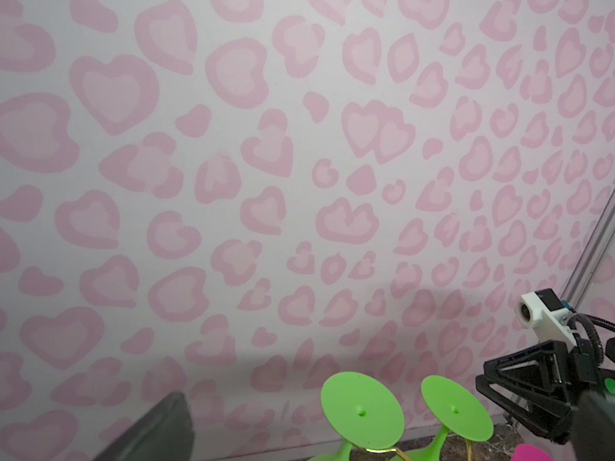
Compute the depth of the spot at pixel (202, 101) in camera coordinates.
17.6 inches.
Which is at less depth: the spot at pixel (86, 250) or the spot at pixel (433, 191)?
The spot at pixel (86, 250).
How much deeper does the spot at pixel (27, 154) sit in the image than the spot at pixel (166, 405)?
12.7 inches.
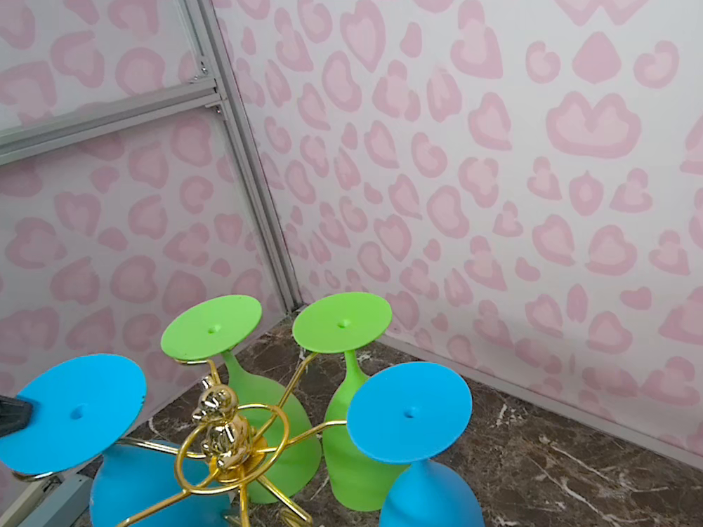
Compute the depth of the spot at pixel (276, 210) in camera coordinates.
37.0 inches.
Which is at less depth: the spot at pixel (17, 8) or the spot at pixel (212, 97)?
The spot at pixel (17, 8).
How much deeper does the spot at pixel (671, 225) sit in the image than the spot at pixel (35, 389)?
4.1 inches.
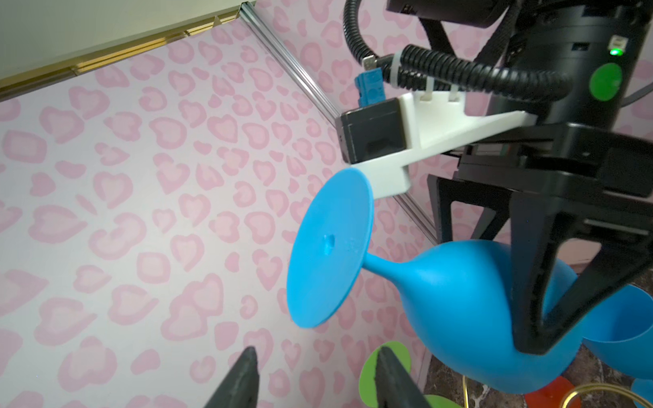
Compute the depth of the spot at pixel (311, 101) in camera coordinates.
32.0 inches.
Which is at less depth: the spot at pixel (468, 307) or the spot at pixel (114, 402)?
The spot at pixel (468, 307).
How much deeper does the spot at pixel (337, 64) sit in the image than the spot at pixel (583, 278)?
24.5 inches.
